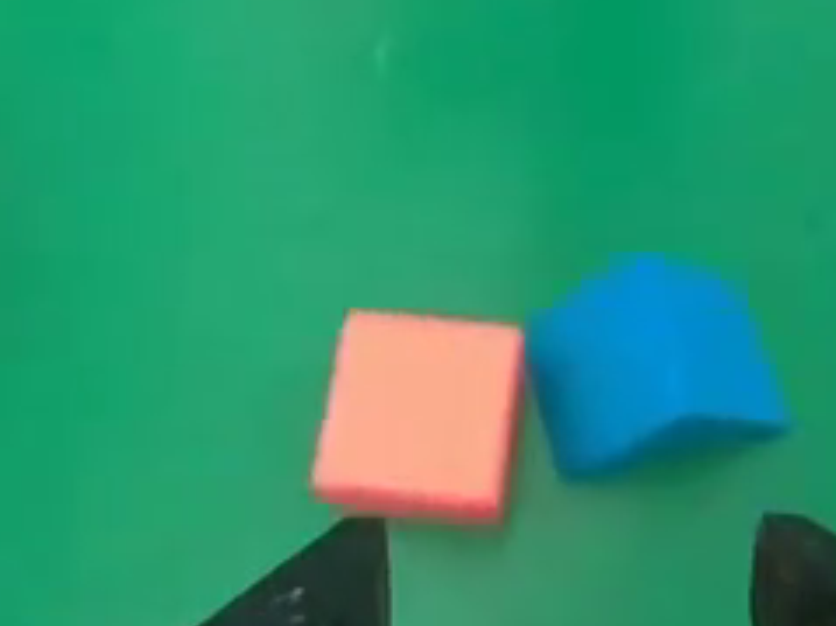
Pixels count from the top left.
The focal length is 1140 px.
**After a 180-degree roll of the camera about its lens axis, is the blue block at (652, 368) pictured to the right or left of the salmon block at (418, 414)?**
left

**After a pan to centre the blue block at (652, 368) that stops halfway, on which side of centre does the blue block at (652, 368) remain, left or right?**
right

